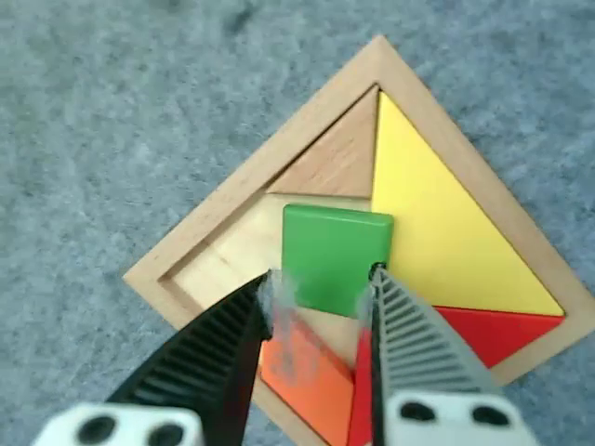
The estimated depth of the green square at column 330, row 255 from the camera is 13.8 cm.
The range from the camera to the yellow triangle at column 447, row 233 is 13.6 cm.
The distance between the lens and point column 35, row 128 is 14.8 cm.
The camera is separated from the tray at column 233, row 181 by 13.8 cm.
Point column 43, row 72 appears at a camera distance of 14.2 cm.
